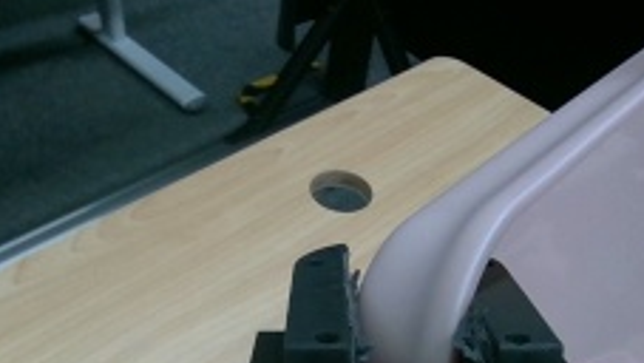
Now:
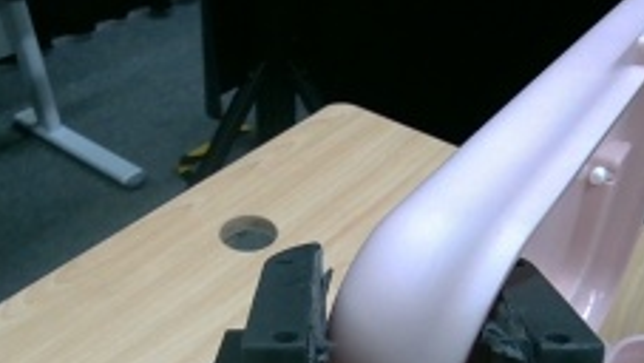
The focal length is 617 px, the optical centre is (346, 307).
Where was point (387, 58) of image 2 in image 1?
[481, 10]
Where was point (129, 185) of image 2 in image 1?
[188, 109]
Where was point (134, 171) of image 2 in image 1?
[196, 95]
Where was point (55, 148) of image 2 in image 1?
[117, 59]
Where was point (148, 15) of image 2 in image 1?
out of view
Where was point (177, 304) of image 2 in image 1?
[260, 261]
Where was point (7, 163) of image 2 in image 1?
[66, 67]
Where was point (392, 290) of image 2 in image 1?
moved
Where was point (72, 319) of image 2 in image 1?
[147, 261]
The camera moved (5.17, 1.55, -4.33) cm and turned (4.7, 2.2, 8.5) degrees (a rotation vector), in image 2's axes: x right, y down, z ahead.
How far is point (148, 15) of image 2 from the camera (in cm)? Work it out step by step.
In image 1: out of view, so can't triangulate
Depth ≈ 239.4 cm
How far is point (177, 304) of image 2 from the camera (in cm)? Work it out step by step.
In image 1: (260, 261)
Lens distortion: small
Without the rotation = (260, 261) rotated by (-4.7, -2.2, -8.5) degrees = (234, 326)
Shift in x = 234 − 177 = 57 px
Pixels from centre = 234 − 346 = -112 px
Depth = (focal length × move right − pixels from centre × move ahead) ÷ shift = (617 × 5.17 − (-112) × (-4.33)) ÷ 57 = (3189.89 − 484.96) ÷ 57 = 2704.93 ÷ 57 = 47.5 cm
